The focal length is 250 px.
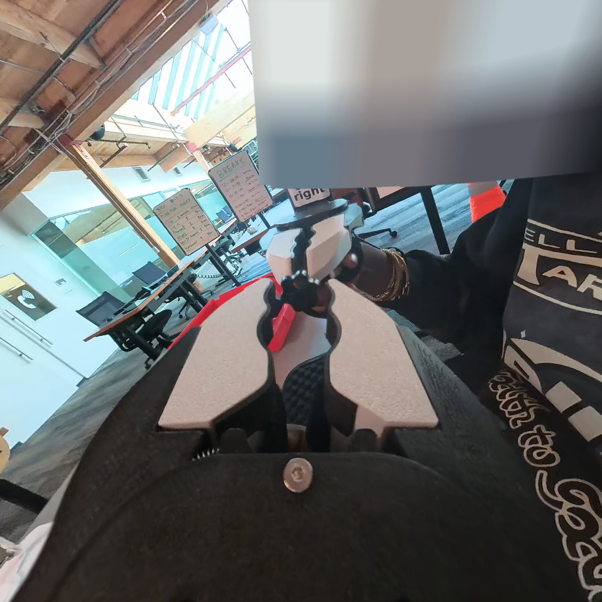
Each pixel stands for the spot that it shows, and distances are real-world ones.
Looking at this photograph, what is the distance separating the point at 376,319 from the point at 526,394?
0.837 feet

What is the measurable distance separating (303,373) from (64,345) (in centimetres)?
557.8

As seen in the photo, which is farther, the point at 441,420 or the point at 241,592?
the point at 441,420

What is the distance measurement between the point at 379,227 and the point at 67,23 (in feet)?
13.55

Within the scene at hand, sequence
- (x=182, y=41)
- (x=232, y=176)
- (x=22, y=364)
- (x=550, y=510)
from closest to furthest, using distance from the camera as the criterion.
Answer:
(x=550, y=510) → (x=232, y=176) → (x=182, y=41) → (x=22, y=364)

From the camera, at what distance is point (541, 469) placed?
20.1cm

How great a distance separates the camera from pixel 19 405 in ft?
11.46

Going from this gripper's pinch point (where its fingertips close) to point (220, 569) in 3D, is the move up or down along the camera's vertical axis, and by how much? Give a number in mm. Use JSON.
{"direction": "down", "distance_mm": 51}

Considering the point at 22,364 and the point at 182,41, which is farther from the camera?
the point at 22,364

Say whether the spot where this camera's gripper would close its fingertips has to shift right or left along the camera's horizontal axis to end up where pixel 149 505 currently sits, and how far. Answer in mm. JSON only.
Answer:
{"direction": "left", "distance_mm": 27}

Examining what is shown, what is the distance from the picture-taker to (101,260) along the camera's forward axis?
4.97 m

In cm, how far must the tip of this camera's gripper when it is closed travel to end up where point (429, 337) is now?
36.8

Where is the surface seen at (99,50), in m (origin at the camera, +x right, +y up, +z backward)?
(-2.544, 3.171, -3.195)

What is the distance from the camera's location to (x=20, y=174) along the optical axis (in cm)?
396.4

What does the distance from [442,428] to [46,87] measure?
547.8cm

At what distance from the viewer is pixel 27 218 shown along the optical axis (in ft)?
14.28

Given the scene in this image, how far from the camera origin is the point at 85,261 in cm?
482.4

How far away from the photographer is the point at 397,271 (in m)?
0.30

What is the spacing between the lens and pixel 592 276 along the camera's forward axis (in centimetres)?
18.5

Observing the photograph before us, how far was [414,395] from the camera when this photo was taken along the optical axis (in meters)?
0.07

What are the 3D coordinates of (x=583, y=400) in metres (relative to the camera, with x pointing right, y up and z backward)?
(0.197, -0.069, -0.176)

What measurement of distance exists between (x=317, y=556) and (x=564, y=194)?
11.14 inches

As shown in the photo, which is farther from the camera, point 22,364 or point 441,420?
point 22,364

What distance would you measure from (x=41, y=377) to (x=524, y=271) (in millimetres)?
5593

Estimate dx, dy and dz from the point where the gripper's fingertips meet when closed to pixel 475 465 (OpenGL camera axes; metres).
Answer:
(0.038, -0.045, 0.089)

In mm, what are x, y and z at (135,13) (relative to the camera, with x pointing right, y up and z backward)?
(-1963, 3413, -3003)

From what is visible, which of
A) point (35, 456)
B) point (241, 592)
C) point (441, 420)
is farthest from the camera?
point (35, 456)
